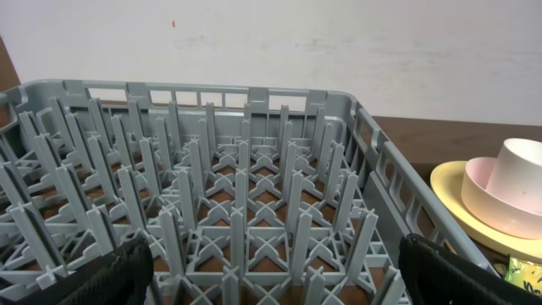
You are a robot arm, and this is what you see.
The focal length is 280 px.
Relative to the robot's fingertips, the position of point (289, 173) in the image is higher.
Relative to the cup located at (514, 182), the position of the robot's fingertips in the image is lower.
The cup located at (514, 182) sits 347 mm from the gripper's fingertips.
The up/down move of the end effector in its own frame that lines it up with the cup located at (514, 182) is 93 mm down.
